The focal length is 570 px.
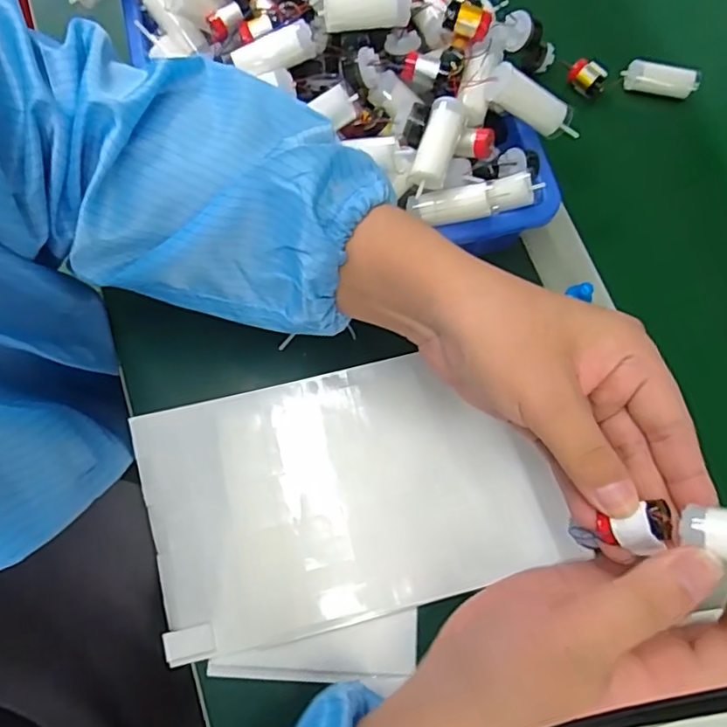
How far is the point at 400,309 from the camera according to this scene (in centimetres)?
27.5

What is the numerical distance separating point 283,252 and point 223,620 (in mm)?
219

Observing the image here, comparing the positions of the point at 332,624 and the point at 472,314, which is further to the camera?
the point at 332,624

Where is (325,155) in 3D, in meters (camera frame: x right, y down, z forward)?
(-0.017, -0.092, 0.256)

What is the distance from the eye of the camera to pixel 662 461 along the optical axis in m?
0.248

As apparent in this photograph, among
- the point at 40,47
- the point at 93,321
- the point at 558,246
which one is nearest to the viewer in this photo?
the point at 40,47

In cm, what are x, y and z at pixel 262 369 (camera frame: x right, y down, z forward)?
(-6.7, 0.4, 38.1)

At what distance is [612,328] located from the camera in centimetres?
24.9

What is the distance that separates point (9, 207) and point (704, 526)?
314 mm

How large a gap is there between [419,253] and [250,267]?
0.283ft

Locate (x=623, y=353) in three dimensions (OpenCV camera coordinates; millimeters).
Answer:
(112, -4, 248)

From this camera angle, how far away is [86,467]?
30.0cm

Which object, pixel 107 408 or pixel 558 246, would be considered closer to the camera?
pixel 107 408

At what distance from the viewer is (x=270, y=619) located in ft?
1.113

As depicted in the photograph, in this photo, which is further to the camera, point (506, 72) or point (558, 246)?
point (558, 246)

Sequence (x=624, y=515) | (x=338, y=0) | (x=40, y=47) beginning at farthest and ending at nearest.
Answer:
(x=338, y=0)
(x=40, y=47)
(x=624, y=515)

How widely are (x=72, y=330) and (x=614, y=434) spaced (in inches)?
11.91

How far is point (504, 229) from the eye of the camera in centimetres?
35.3

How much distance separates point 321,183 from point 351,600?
0.236 m

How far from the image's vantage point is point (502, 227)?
1.155 ft

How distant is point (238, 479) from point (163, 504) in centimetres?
4.9

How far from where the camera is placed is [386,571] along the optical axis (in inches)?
13.55

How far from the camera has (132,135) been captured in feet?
0.893
